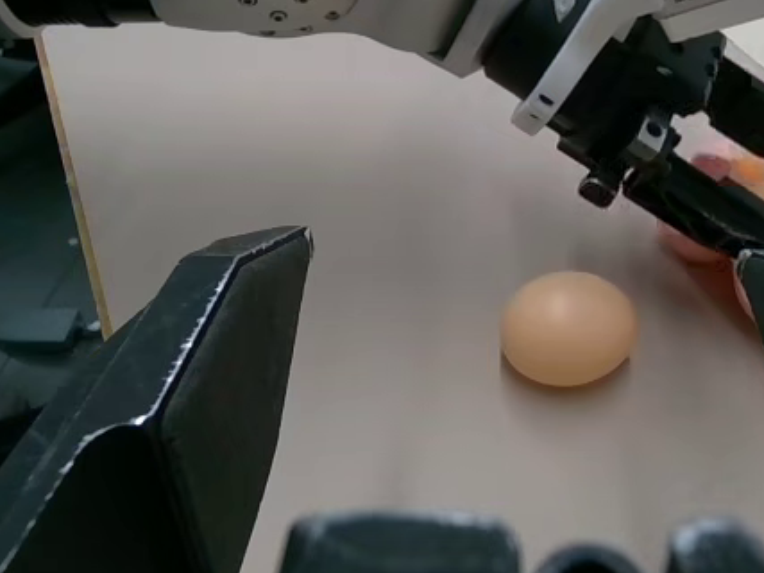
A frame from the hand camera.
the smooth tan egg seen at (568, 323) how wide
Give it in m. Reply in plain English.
A grasp on the smooth tan egg seen at (568, 323) requires a jaw opening of about 0.045 m.
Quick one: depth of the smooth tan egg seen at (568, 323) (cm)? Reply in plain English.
The depth of the smooth tan egg seen at (568, 323) is 23.4 cm.
